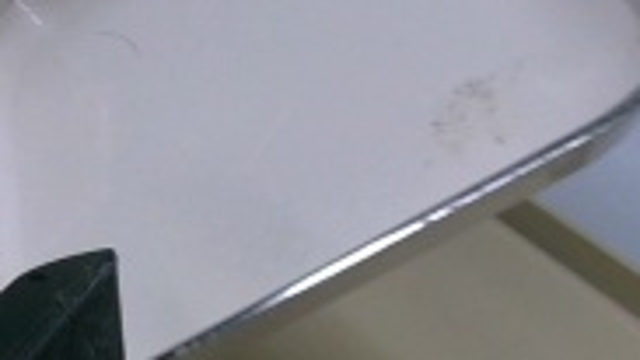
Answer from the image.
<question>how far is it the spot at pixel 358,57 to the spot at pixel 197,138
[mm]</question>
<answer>Approximately 41mm</answer>
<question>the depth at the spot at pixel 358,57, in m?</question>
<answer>Approximately 0.167m</answer>
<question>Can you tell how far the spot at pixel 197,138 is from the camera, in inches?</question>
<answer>Approximately 6.9in</answer>
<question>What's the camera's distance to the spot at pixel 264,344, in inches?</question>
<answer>Approximately 9.4in</answer>
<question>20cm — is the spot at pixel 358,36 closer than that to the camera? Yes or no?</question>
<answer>Yes</answer>
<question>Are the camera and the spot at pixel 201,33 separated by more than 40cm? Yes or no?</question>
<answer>No</answer>
